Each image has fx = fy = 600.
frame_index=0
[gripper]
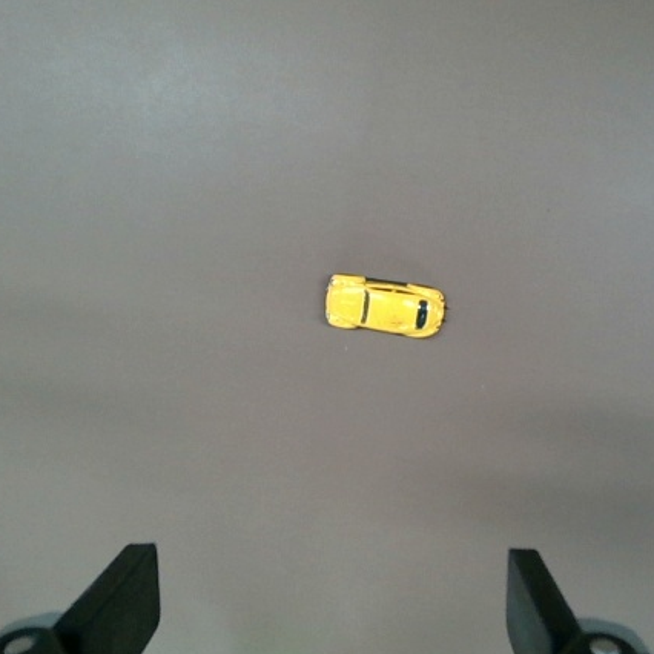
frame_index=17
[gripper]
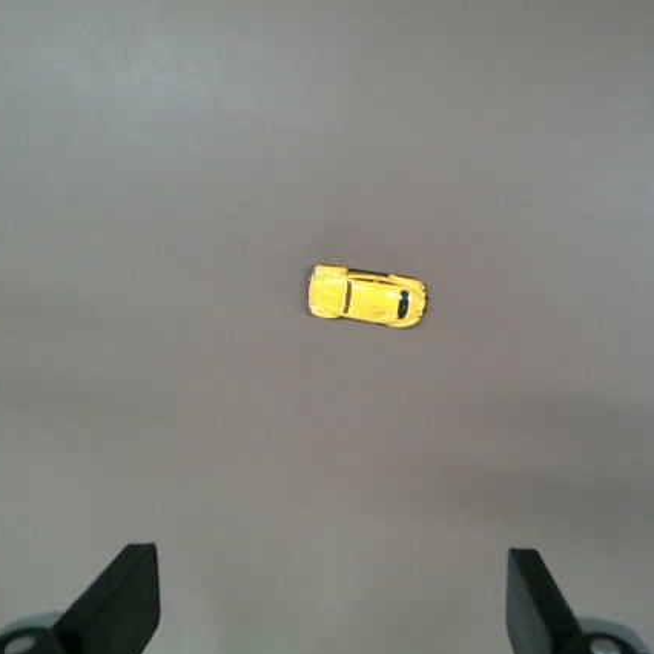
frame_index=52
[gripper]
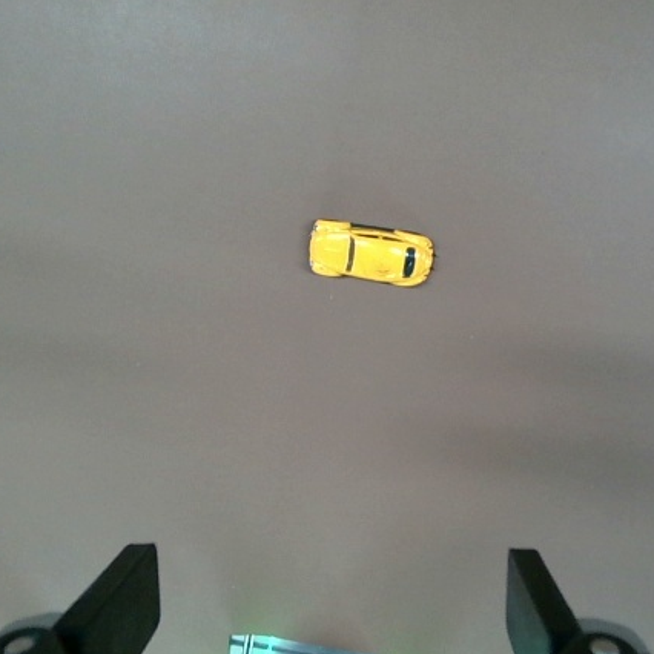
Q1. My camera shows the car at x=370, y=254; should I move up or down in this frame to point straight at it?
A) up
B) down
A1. A

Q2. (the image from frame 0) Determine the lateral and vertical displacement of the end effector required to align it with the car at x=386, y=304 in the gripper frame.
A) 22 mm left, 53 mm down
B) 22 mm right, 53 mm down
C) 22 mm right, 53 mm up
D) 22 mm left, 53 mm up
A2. C

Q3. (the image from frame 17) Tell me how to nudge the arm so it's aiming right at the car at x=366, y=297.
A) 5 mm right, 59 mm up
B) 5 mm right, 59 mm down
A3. A

